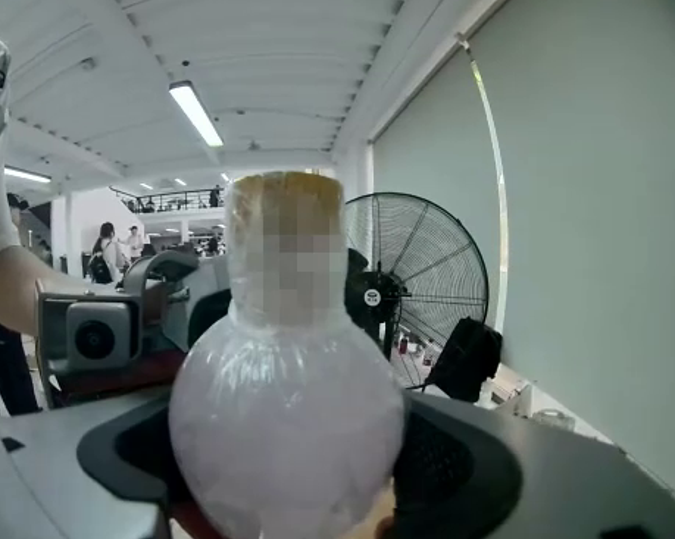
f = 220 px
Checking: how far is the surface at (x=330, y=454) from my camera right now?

About 5.8 cm from the camera.

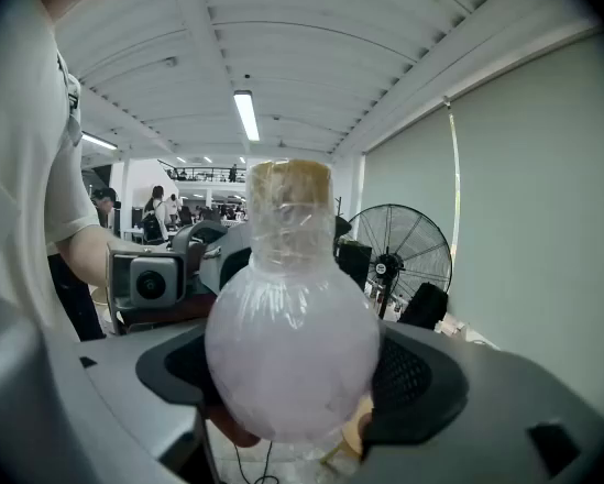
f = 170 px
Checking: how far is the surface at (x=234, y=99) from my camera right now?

About 132.9 cm from the camera.

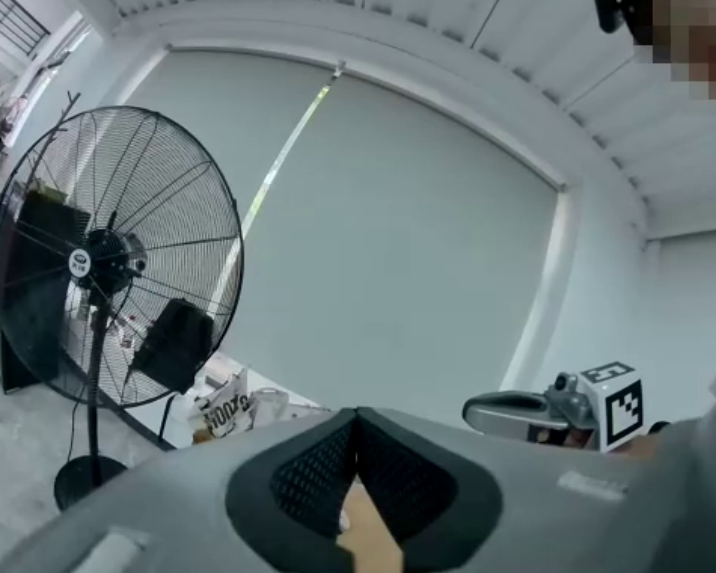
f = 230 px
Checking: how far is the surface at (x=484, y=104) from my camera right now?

About 103.9 cm from the camera.

